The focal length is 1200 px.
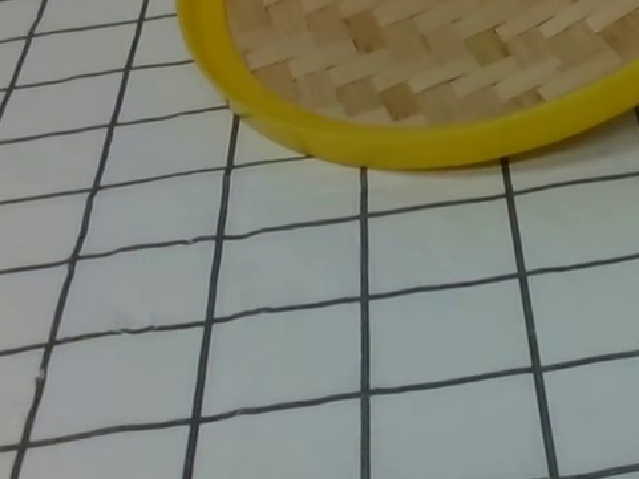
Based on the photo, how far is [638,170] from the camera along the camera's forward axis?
36.7 cm

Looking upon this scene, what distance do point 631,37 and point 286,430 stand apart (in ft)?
0.573

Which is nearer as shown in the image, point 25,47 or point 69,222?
point 69,222

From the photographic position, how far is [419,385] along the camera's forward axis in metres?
0.318

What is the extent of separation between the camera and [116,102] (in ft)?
1.503

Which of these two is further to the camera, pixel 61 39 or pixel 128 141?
pixel 61 39

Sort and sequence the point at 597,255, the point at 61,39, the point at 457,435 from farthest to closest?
1. the point at 61,39
2. the point at 597,255
3. the point at 457,435

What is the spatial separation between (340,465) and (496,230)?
0.316 feet

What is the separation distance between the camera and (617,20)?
399 millimetres

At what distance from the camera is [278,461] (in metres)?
0.308

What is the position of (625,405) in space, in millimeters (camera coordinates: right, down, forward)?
(77, 42, 296)

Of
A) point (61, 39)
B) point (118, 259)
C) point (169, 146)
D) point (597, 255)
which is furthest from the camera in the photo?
point (61, 39)

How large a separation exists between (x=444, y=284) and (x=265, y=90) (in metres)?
0.107

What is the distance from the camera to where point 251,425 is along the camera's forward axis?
319mm

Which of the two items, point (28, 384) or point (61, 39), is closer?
point (28, 384)

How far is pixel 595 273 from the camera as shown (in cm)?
33.6

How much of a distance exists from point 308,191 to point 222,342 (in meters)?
0.069

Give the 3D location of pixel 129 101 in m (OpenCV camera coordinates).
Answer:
(-0.069, -0.050, 0.457)

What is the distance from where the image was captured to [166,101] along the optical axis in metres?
0.452

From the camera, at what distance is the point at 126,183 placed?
0.416 meters

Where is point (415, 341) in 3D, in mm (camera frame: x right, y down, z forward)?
(26, 28, 330)

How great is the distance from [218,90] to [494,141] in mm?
98
